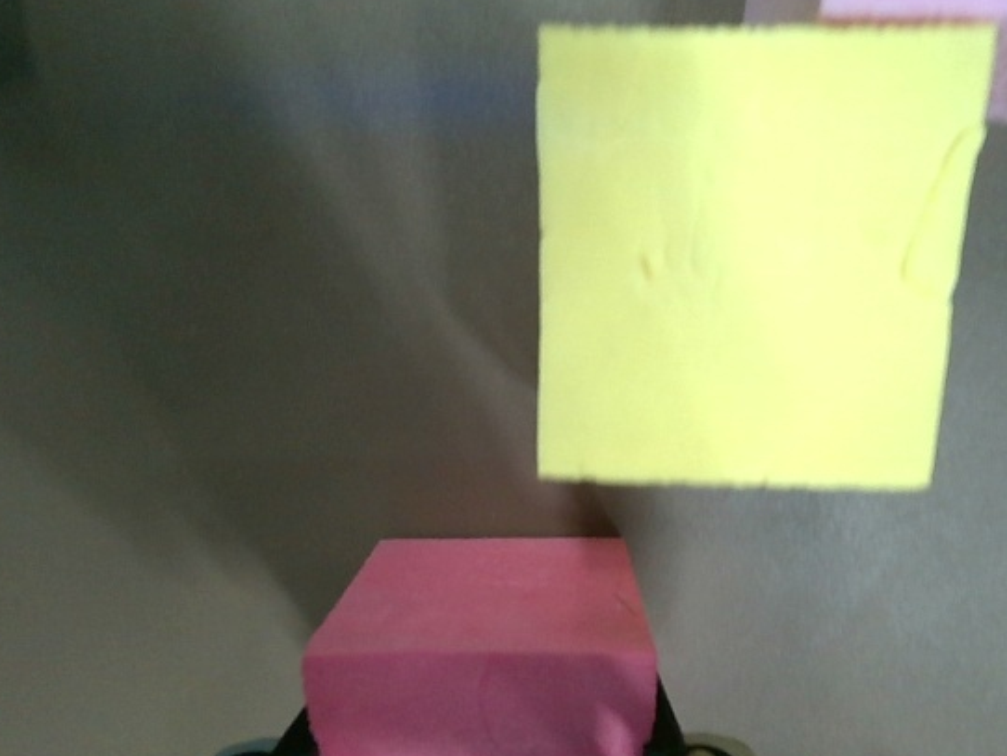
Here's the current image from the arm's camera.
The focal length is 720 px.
**Question:** Can you tell how far the loose yellow block at 758,259 is from the camera?
1: 21.3 cm 2: 2.1 cm 3: 4.6 cm 4: 9.9 cm
**Answer:** 4

**Question:** Quick check: width of the loose yellow block at 758,259?
1: 3.4 cm 2: 5.8 cm 3: 9.7 cm 4: 2.0 cm
**Answer:** 2

**Question:** Guess how far the red block at 482,704 is from the lens.
1: 11.3 cm 2: 6.1 cm
**Answer:** 1

**Question:** dist the red block at 482,704 to the loose yellow block at 758,259?
1: 3.8 cm 2: 1.8 cm 3: 16.5 cm 4: 7.9 cm
**Answer:** 4

